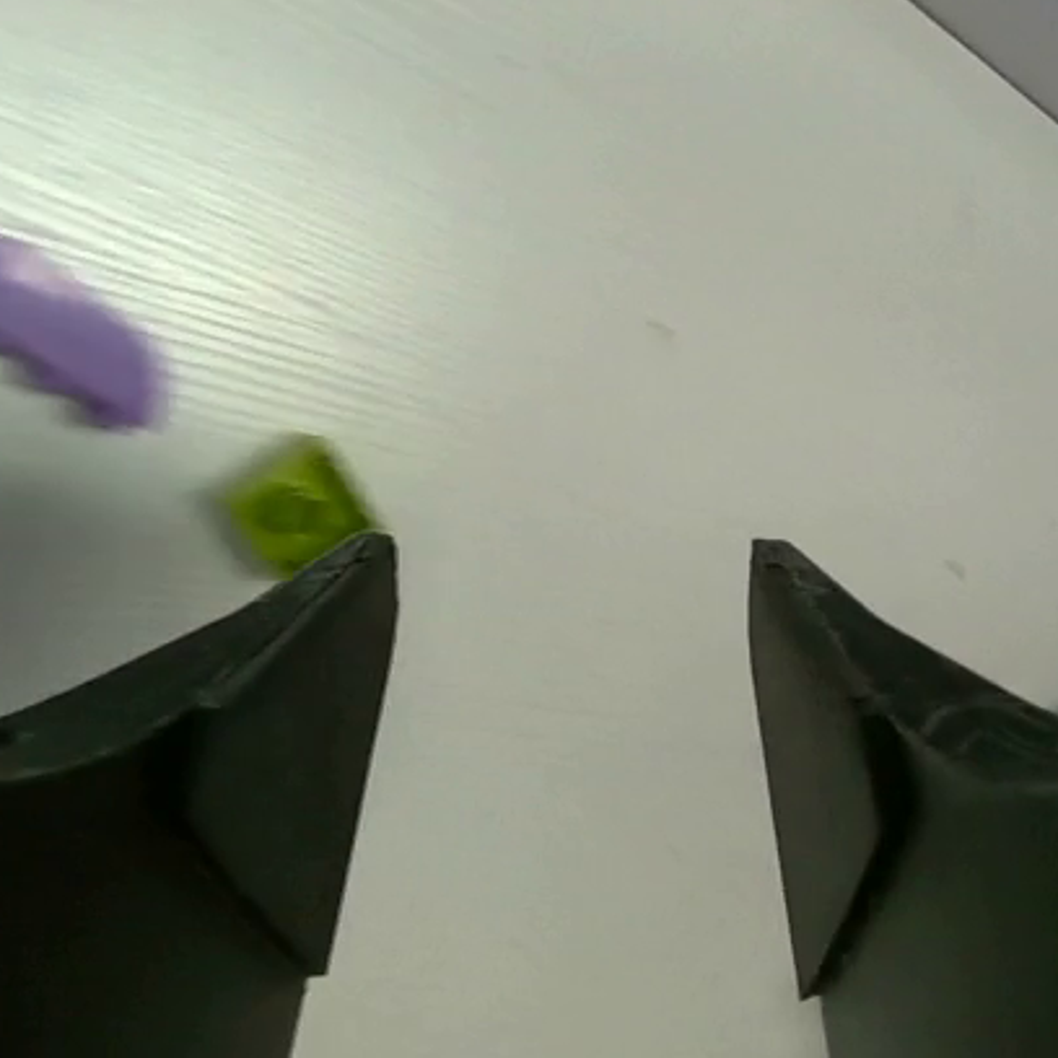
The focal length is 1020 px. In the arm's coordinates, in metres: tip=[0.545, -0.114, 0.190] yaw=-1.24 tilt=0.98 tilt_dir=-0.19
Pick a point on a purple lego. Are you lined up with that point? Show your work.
Purple lego: at (22, 312)
Where the gripper would land if lowered vertically: (242, 466)
Error right in the image: about -0.056 m
Error up in the image: about 0.040 m
Image right, in the arm's axes = (cos(yaw), sin(yaw)) = (cos(-1.24), sin(-1.24)) = (0.325, -0.946)
Image up, in the arm's axes = (-sin(yaw), cos(yaw)) = (0.946, 0.325)
Move = error right * image right + error up * image up = -0.056 * (0.325, -0.946) + 0.040 * (0.946, 0.325) = (0.020, 0.066) m
Goal = tip + move = (0.545, -0.114) + (0.020, 0.066) = (0.565, -0.048) m
Distance to move = sqrt(0.020^2 + 0.066^2) = 0.069 m
Lined up (within 0.02 m)? 0.069 >= 0.02, so no
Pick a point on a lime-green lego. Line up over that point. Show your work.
Lime-green lego: at (299, 501)
Where the gripper would land if lowered vertically: (242, 466)
Error right in the image: about 0.011 m
Error up in the image: about -0.009 m
Image right, in the arm's axes = (cos(yaw), sin(yaw)) = (cos(-1.24), sin(-1.24)) = (0.325, -0.946)
Image up, in the arm's axes = (-sin(yaw), cos(yaw)) = (0.946, 0.325)
Move = error right * image right + error up * image up = 0.011 * (0.325, -0.946) + (-0.009) * (0.946, 0.325) = (-0.005, -0.013) m
Goal = tip + move = (0.545, -0.114) + (-0.005, -0.013) = (0.540, -0.127) m
Distance to move = sqrt((-0.005)^2 + (-0.013)^2) = 0.014 m
Lined up before moving (within 0.02 m)? 0.014 < 0.02, so yes
